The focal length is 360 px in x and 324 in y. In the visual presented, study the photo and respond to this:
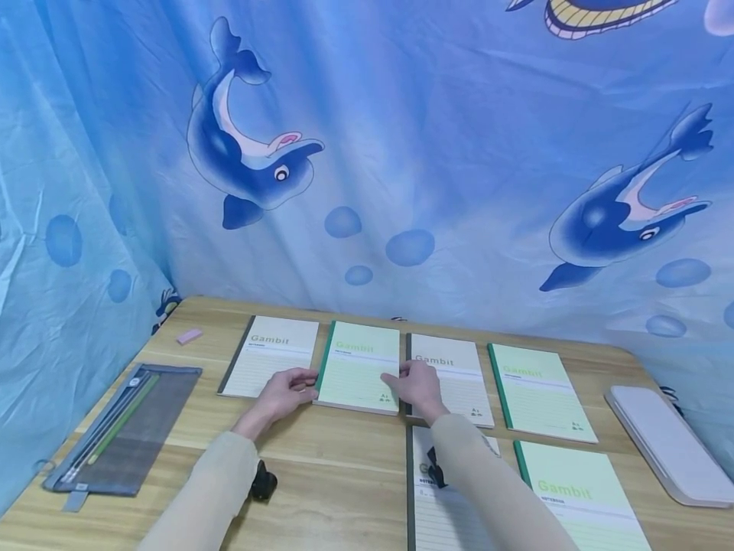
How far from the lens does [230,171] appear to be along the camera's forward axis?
584 millimetres

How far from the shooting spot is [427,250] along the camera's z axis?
25.97 inches

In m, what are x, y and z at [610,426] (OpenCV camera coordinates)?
(0.415, 0.288, 0.629)

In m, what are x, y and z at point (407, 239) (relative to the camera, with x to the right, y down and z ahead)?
(0.071, -0.072, 0.647)

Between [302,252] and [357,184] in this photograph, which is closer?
[357,184]

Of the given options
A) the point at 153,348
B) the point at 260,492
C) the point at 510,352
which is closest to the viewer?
the point at 260,492

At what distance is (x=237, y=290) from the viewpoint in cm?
78.8

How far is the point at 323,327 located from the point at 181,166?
1.402 feet

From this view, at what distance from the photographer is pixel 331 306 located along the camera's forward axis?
0.803 m

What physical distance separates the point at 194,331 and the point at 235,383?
0.565 ft

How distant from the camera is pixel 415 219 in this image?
2.015 ft

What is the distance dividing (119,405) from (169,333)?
7.26 inches

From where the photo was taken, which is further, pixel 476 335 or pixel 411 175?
pixel 476 335

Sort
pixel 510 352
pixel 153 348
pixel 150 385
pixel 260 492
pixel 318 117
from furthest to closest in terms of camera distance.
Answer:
pixel 510 352 → pixel 153 348 → pixel 150 385 → pixel 318 117 → pixel 260 492

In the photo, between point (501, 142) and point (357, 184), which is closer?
point (501, 142)

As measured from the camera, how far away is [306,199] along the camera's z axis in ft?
2.005

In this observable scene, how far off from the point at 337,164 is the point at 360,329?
379mm

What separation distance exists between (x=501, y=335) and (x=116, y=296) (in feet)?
2.455

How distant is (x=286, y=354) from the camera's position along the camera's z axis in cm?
68.7

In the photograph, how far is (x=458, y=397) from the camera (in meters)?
0.639

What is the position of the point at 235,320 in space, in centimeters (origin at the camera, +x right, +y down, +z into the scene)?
(-28.4, 10.6, 75.0)

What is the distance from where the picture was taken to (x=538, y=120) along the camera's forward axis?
467mm

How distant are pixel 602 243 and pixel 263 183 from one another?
57.8 cm
